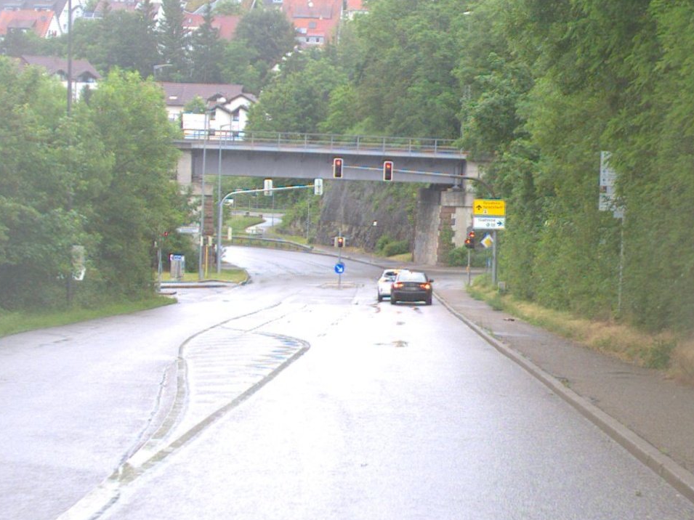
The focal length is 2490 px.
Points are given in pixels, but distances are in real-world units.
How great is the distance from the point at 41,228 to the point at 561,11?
77.1ft

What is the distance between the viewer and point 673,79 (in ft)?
146

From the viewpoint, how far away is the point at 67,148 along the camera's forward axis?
7145 centimetres

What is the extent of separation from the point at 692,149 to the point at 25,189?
112 ft

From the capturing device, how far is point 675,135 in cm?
4483

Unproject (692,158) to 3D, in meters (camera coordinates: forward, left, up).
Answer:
(41.54, -5.77, 1.69)

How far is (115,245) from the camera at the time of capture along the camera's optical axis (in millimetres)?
80284

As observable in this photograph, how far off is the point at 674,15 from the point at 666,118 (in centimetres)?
216

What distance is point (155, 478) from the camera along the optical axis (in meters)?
17.4

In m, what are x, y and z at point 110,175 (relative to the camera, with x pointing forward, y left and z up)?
(79.83, 7.56, 2.67)

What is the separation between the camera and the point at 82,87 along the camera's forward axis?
7973cm

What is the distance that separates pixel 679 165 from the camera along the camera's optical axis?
42.5 meters

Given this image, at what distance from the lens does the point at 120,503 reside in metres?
15.7

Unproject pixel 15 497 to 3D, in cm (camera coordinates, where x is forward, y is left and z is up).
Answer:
(1622, 215, -153)

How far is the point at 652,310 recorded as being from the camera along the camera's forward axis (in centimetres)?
5044
